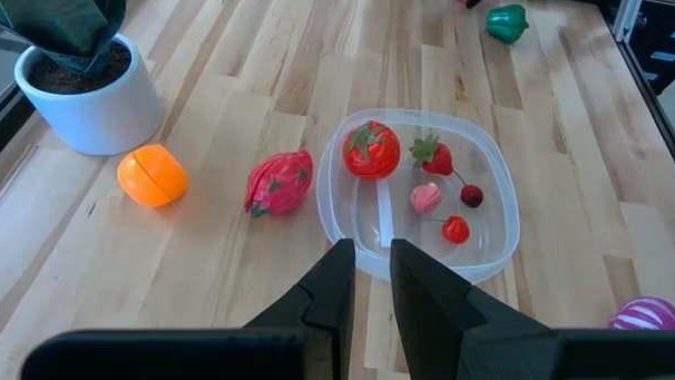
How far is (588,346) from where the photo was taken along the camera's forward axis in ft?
0.11

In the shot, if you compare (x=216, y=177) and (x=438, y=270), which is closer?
(x=438, y=270)

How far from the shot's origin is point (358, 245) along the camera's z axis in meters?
0.32

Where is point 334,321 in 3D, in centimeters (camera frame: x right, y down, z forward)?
(0.0, 2.2, 6.0)

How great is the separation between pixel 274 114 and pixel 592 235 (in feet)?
1.16

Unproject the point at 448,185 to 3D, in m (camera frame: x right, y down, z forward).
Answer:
(0.114, -0.004, 0.369)

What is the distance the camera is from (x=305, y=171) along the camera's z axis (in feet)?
1.04

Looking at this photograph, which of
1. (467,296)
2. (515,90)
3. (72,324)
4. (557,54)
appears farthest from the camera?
(557,54)

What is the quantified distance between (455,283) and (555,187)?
0.37 metres

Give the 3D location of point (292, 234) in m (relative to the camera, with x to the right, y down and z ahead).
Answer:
(-0.040, 0.040, 0.325)

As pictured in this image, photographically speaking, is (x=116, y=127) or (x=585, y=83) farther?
(x=585, y=83)

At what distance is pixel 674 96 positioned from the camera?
77.5 centimetres

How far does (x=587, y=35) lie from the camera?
558mm

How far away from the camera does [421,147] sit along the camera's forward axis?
351mm

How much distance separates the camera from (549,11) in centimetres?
58.6

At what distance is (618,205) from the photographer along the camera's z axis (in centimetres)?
37.4

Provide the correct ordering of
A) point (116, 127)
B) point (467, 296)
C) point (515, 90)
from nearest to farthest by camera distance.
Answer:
point (467, 296), point (116, 127), point (515, 90)

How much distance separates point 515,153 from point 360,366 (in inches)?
11.25

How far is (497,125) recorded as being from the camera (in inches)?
16.73

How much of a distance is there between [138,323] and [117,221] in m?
0.10

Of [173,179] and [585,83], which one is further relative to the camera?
[585,83]

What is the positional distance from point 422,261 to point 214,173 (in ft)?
0.99

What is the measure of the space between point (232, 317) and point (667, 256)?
0.42 m
